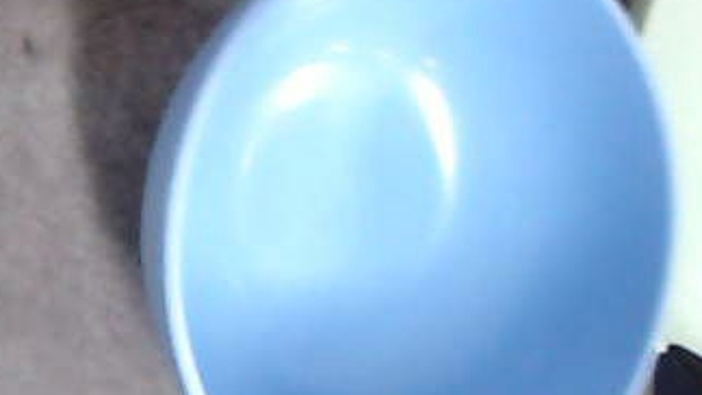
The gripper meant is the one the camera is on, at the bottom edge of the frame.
> The blue bowl located at 412,196 sideways from the fingers: how far, in m?
right by 0.030 meters
> Quick one: depth of the blue bowl located at 412,196, in m?
0.264 meters
